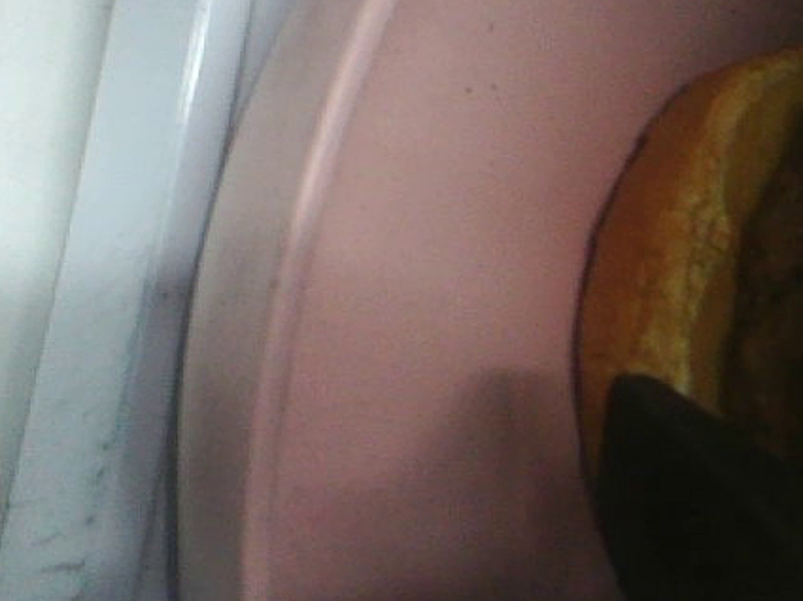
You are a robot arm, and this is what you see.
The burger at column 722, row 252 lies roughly 7.8 cm from the fingertips.
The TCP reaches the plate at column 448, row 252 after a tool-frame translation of 2.5 cm right, 0.9 cm up and 3.8 cm forward.
